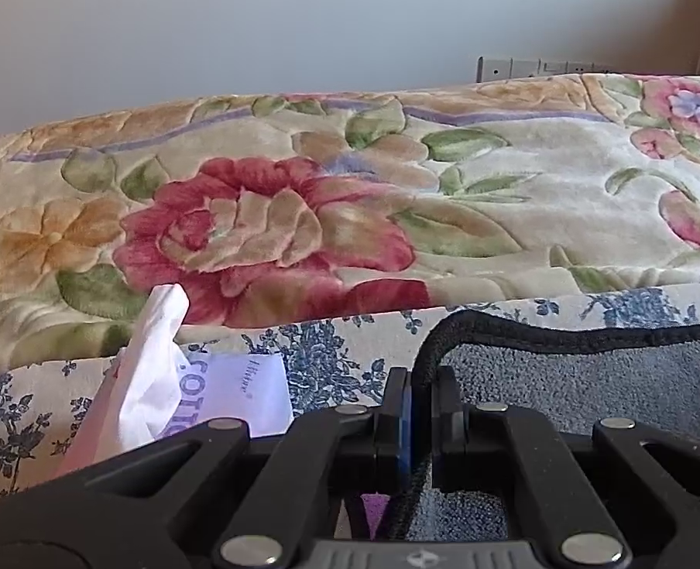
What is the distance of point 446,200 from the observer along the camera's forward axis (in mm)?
522

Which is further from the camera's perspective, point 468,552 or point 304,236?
point 304,236

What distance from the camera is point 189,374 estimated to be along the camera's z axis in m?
0.245

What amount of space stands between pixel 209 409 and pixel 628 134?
604 mm

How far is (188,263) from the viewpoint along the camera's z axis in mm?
454

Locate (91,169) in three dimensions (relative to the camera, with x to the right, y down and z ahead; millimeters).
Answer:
(-286, -120, 580)

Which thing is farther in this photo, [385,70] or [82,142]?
[385,70]

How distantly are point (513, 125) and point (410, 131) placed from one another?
0.405 feet

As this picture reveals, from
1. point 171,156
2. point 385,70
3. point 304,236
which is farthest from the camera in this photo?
point 385,70

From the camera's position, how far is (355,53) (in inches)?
53.39

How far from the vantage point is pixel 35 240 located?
480 mm

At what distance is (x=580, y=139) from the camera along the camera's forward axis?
1.972ft

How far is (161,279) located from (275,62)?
1063 millimetres

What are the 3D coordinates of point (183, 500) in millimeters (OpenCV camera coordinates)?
(-23, 30, 74)

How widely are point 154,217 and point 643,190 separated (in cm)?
47.4

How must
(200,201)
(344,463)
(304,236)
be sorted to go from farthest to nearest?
1. (200,201)
2. (304,236)
3. (344,463)

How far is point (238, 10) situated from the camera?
126.4 cm

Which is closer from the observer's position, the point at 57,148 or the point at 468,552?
the point at 468,552

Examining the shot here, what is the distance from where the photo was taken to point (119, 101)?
136.3 cm

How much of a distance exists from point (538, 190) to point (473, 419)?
46.8 cm

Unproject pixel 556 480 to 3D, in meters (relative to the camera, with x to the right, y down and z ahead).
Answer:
(0.029, 0.028, 0.075)

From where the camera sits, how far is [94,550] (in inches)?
2.40

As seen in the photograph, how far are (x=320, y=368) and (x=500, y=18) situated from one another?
1286 mm
